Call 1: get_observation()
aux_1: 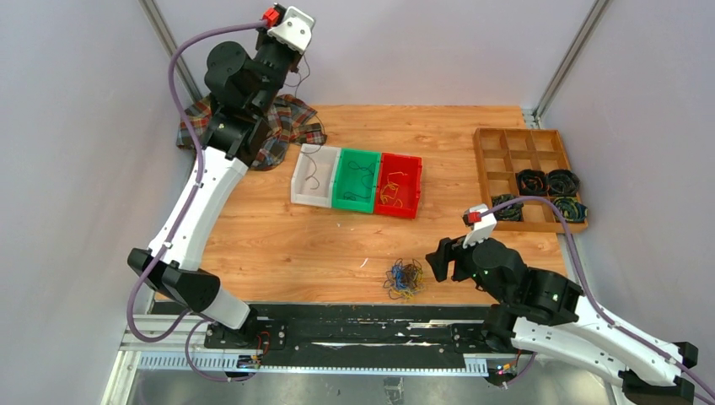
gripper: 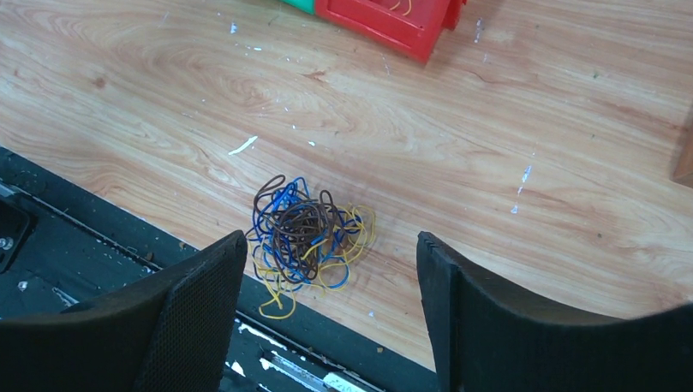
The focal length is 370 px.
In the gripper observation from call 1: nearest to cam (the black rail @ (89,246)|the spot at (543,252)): spot at (543,252)
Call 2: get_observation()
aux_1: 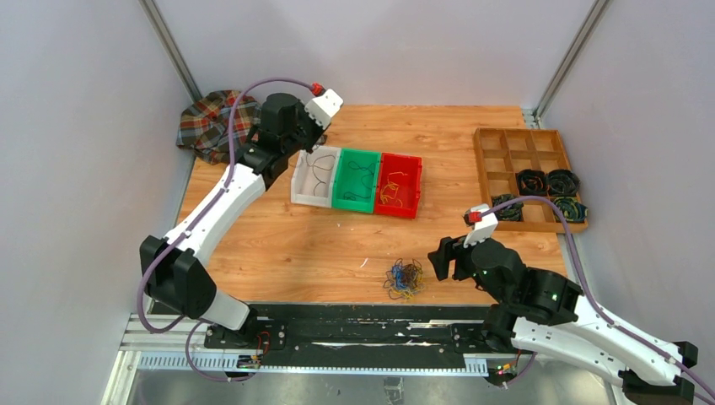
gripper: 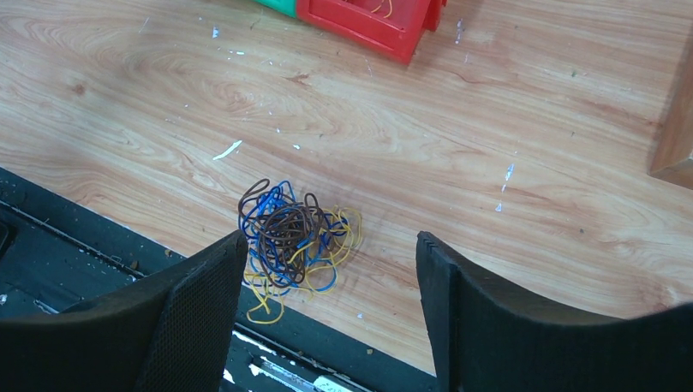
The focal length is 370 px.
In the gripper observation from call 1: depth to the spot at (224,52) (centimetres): 39.4
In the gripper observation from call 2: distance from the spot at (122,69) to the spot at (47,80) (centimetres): 10.1
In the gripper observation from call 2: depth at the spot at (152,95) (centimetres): 39.5
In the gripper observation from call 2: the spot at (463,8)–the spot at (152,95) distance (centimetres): 33.2
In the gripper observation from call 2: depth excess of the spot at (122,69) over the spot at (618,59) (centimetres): 9.9
